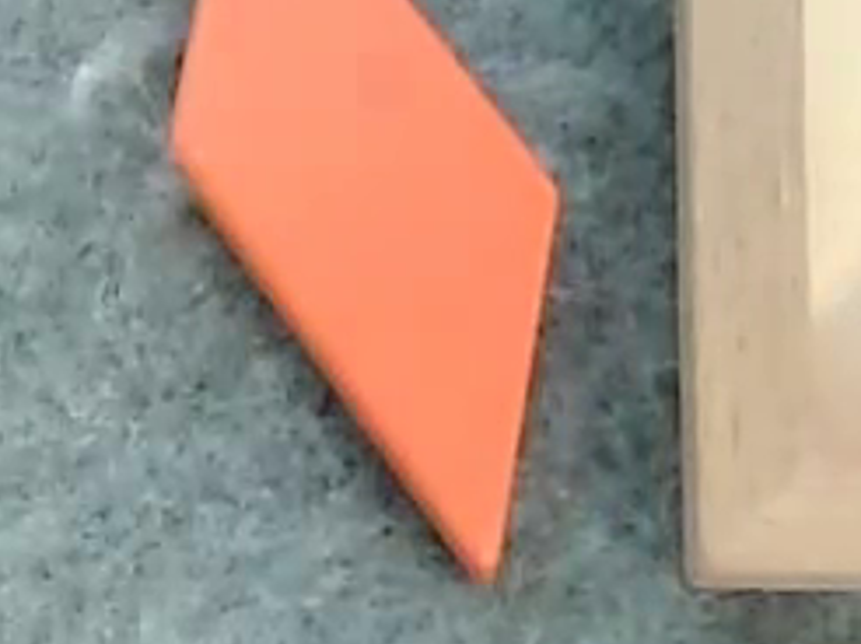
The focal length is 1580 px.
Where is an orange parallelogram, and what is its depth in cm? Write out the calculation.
Location: (372, 222)
Edges: (254, 276), (491, 103)
Span in pixels = √((491 - 254)² + (276 - 103)²) = 293 px
Actual span ≈ 2.5 cm
Depth = focal length × actual span / span in pixels = 1580 × 2.5 / 293 = 13.5 cm
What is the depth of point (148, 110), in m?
0.151
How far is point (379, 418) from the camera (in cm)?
13.3
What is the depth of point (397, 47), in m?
0.138
